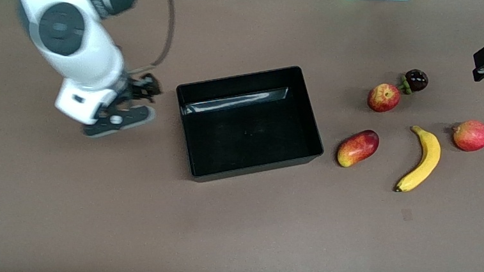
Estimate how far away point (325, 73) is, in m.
1.171
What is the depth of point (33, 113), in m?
1.133
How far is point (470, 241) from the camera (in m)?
1.024
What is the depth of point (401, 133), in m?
1.115
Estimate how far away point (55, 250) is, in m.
1.015
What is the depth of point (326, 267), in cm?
100.4
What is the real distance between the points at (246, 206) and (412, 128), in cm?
49.9
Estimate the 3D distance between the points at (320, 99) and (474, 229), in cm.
49.6
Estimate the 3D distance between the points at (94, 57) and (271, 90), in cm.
67.1
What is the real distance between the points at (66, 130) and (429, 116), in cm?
97.8
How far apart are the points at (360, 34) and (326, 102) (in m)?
0.244
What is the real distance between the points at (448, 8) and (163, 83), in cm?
87.3
